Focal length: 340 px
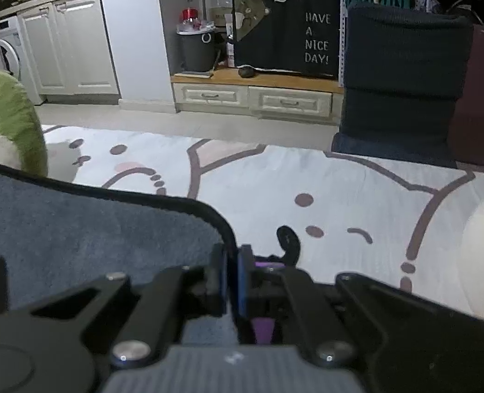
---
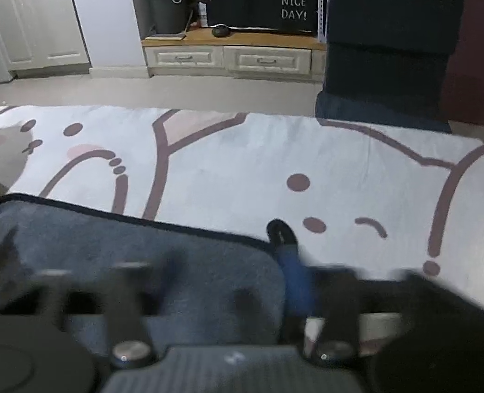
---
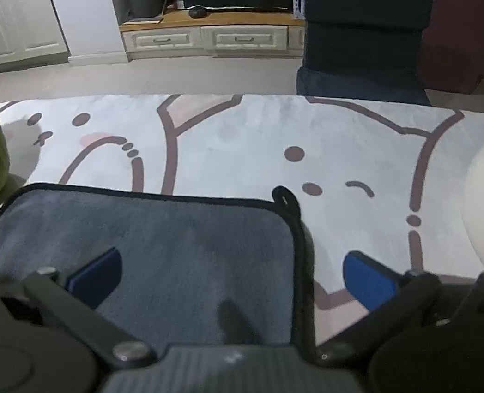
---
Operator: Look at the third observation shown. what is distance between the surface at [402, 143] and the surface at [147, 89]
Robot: About 166.3 centimeters
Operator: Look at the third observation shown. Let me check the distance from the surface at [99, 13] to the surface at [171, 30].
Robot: About 47.1 centimeters
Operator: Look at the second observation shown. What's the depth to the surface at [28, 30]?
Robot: About 190.9 centimeters
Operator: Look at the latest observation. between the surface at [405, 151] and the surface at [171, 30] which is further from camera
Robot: The surface at [171, 30]
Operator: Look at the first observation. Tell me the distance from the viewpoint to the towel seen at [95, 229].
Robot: About 18.1 centimeters
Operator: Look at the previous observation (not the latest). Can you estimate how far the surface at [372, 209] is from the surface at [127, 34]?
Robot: About 200.8 centimeters
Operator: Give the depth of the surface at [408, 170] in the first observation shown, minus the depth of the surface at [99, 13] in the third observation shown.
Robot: -134.1 centimeters
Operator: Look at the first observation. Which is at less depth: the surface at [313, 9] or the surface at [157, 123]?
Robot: The surface at [313, 9]
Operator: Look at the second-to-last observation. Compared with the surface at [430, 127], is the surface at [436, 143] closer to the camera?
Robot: Yes
